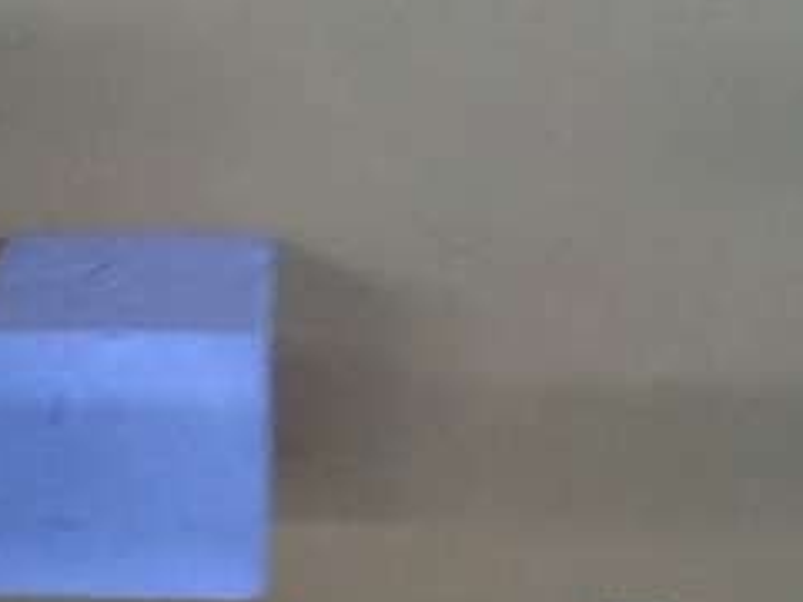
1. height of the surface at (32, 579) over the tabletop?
Its height is 7 cm.
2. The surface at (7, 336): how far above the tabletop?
Its height is 7 cm.
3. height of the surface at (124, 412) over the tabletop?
Its height is 7 cm.
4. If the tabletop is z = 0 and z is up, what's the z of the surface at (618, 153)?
It's 0 cm up.
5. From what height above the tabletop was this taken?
The camera is at 29 cm.
